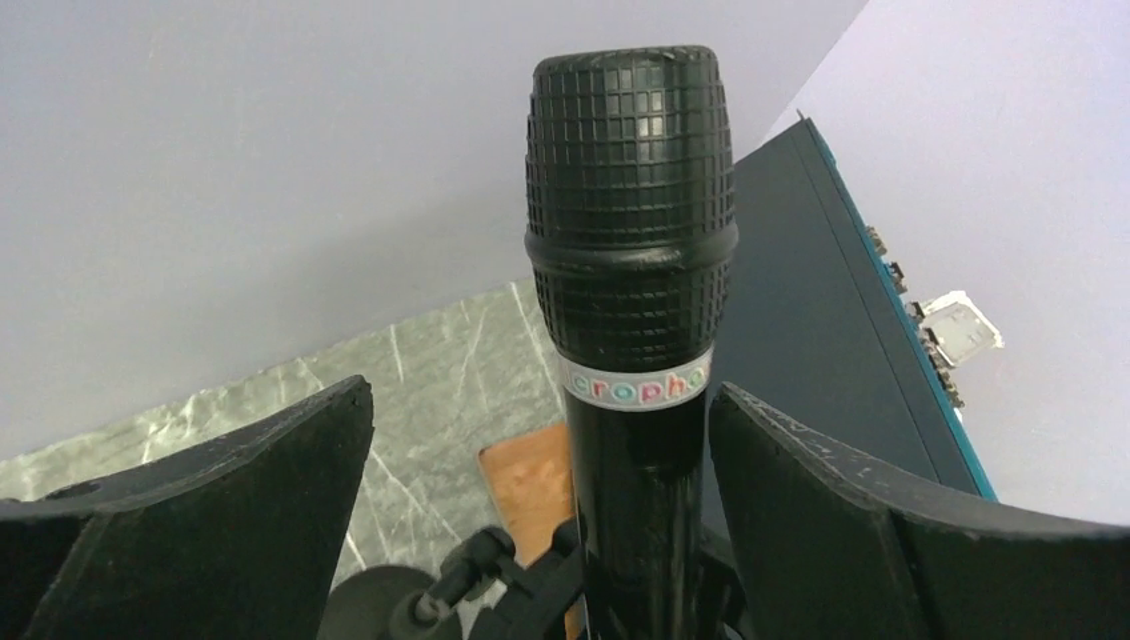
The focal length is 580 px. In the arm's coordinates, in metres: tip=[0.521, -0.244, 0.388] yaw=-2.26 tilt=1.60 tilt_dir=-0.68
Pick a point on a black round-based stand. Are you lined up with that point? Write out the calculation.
Black round-based stand: pixel (367, 599)
Where the gripper would land, going straight down: (540, 391)
Gap right in the image ≈ -0.017 m
Gap up in the image ≈ 0.032 m (measured parallel to the ground, though from here the point appears below the landing spot)
Image right, in the arm's axes = (cos(yaw), sin(yaw)) = (cos(-2.26), sin(-2.26)) = (-0.636, -0.772)
Image up, in the arm's axes = (-sin(yaw), cos(yaw)) = (0.772, -0.636)
Move = gap right × image right + gap up × image up = -0.017 × (-0.636, -0.772) + 0.032 × (0.772, -0.636) = (0.036, -0.007) m
Target = tip + move = (0.521, -0.244) + (0.036, -0.007) = (0.557, -0.251) m
Distance to move = √(0.036² + (-0.007)²) = 0.037 m
Lined up (within 0.02 m)? 0.037 ≥ 0.02, so no
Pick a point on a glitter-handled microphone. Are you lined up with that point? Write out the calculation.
Glitter-handled microphone: pixel (629, 160)
Where the gripper would land, going straight down: (540, 391)
Gap right in the image ≈ -0.005 m (measured parallel to the ground, though from here the point appears right of the landing spot)
Gap up in the image ≈ 0.008 m
Image right, in the arm's axes = (cos(yaw), sin(yaw)) = (cos(-2.26), sin(-2.26)) = (-0.636, -0.772)
Image up, in the arm's axes = (-sin(yaw), cos(yaw)) = (0.772, -0.636)
Move = gap right × image right + gap up × image up = -0.005 × (-0.636, -0.772) + 0.008 × (0.772, -0.636) = (0.009, -0.001) m
Target = tip + move = (0.521, -0.244) + (0.009, -0.001) = (0.530, -0.245) m
Distance to move = √(0.009² + (-0.001)²) = 0.009 m
Lined up (within 0.02 m)? 0.009 < 0.02, so yes
